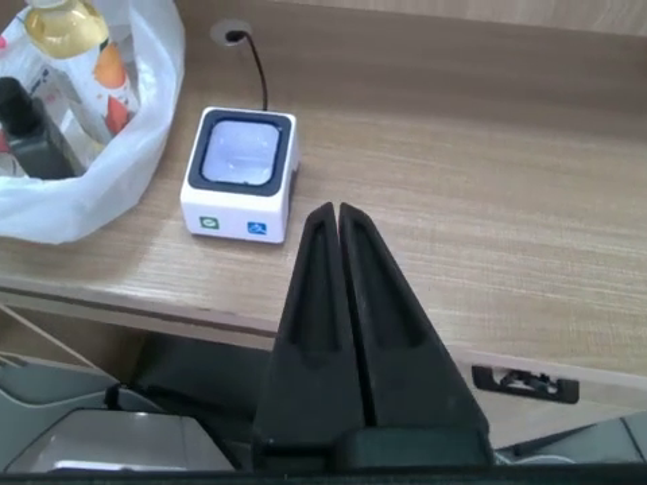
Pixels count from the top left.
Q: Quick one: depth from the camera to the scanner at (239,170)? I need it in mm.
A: 385mm
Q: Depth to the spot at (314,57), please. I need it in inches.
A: 21.8in
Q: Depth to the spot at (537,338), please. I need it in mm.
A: 392mm
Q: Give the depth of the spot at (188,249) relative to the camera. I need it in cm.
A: 40.5cm
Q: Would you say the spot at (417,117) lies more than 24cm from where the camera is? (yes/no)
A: yes
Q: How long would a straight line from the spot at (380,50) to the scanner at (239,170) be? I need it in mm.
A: 298mm
